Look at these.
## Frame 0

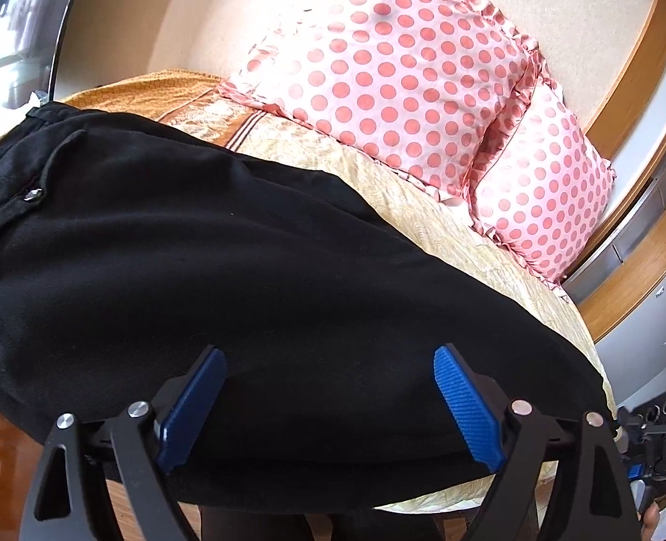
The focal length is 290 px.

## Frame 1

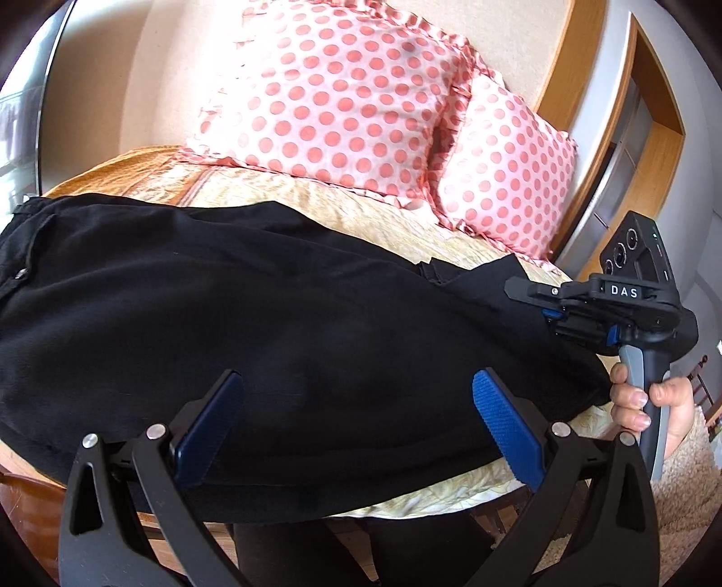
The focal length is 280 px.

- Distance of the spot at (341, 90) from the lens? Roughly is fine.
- 39 cm
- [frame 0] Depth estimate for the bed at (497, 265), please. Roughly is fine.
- 45 cm
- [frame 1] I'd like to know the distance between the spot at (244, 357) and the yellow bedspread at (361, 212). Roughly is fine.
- 32 cm
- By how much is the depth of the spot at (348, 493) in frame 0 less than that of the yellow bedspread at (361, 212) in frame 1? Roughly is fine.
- 31 cm
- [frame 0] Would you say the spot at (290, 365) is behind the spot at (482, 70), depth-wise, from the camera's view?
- no
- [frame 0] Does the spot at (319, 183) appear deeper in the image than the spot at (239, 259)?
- yes
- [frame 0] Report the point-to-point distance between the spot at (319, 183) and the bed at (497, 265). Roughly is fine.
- 36 cm
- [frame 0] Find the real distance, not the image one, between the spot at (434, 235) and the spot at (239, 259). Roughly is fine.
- 30 cm
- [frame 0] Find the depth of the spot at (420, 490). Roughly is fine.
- 12 cm
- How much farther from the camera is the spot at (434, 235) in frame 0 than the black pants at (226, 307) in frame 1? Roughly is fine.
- 22 cm
